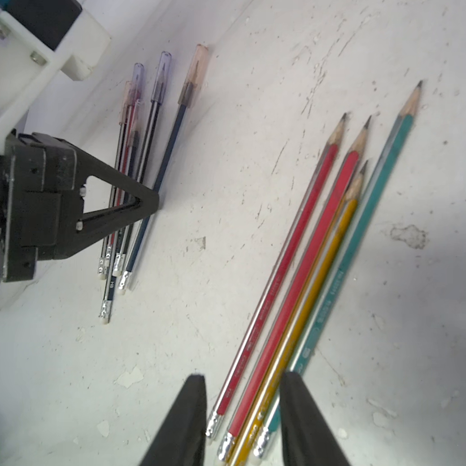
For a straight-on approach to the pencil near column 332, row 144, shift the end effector five centimetres right and five centimetres up.
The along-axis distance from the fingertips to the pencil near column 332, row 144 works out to ten centimetres.
